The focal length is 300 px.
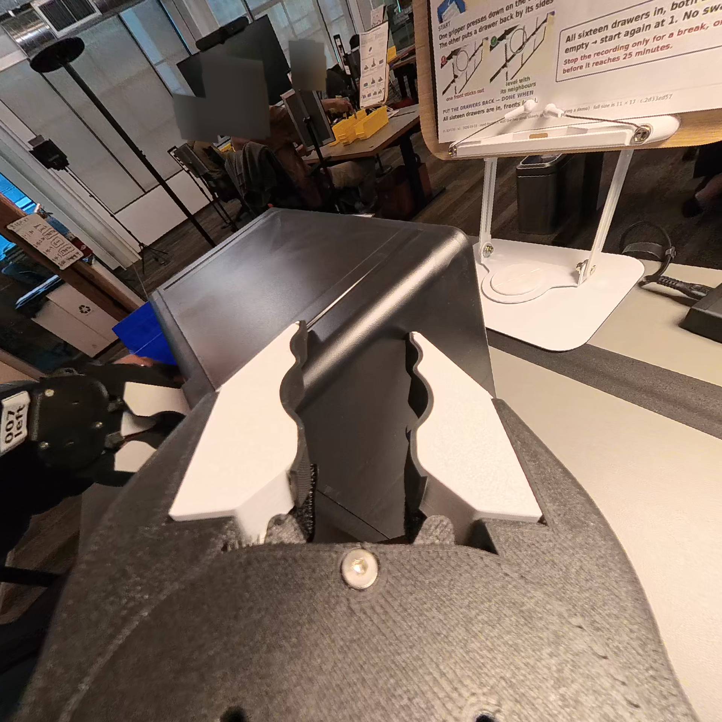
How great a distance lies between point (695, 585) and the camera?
7.49 inches

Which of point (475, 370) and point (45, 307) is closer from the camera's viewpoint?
point (475, 370)

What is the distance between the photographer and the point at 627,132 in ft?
0.796

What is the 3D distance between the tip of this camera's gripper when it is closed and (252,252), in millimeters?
157

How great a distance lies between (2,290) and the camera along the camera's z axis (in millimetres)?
4204

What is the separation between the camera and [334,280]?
0.171 meters

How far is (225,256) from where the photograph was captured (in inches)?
10.84

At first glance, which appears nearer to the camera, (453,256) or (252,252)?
(453,256)

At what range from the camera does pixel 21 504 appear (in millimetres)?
221

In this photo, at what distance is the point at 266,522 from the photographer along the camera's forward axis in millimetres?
66

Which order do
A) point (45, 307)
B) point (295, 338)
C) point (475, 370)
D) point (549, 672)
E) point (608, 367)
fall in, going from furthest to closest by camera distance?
point (45, 307), point (608, 367), point (475, 370), point (295, 338), point (549, 672)

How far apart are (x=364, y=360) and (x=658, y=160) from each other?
2660mm

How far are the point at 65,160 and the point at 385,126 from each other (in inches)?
177.80

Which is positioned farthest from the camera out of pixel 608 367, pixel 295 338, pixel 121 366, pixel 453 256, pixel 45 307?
pixel 45 307

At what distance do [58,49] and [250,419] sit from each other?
3.720m

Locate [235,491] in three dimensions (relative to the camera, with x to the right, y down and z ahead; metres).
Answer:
(-0.027, 0.028, 0.066)

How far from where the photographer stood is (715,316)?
26.2cm

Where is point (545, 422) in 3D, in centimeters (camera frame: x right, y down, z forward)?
(17.5, 5.8, 28.7)

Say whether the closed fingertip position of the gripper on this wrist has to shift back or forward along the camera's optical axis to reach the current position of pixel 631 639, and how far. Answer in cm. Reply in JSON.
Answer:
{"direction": "back", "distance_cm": 10.6}

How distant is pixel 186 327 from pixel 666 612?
1.178 ft

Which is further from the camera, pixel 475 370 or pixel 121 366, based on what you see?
pixel 121 366

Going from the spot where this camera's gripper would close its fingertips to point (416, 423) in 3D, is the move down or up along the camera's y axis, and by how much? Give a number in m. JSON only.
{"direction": "down", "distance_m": 0.054}

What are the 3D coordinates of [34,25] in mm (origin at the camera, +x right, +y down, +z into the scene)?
(-4361, -4471, 4040)

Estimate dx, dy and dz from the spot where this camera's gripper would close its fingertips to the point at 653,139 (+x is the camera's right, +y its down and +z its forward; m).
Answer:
(0.232, -0.160, 0.086)

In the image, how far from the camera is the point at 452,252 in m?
0.155

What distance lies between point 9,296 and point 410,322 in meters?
6.232

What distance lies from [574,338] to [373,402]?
0.284 metres
